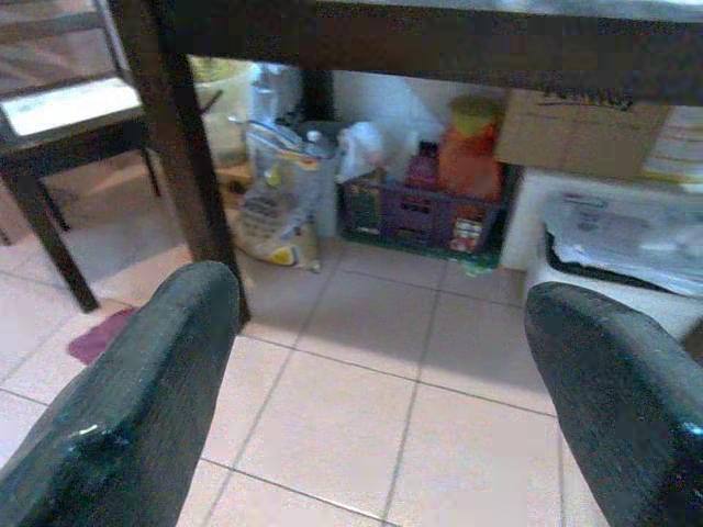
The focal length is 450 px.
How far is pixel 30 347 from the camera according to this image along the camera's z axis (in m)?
0.963

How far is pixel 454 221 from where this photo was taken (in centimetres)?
112.5

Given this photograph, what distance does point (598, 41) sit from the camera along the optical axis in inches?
17.03

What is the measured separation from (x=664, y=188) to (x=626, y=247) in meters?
0.218

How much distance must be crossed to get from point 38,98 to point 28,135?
20.3 cm

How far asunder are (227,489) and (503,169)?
2.891ft

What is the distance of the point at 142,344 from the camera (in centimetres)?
6.6

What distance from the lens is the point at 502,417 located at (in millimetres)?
848

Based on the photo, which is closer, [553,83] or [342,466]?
[553,83]

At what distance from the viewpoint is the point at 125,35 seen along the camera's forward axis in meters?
0.581

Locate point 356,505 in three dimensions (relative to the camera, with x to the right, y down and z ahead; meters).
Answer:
(0.000, 0.406, 0.736)

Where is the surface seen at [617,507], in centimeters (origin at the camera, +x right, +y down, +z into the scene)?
(4.1, 3.9, 6.9)

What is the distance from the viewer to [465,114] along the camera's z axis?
1000 millimetres

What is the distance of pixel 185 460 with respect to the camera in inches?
2.85

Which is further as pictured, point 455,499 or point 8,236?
point 8,236

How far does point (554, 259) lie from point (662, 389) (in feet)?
2.807

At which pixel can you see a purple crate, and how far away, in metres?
(423,210), 1.128 metres

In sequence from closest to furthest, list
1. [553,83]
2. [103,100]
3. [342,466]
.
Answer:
[553,83] < [342,466] < [103,100]
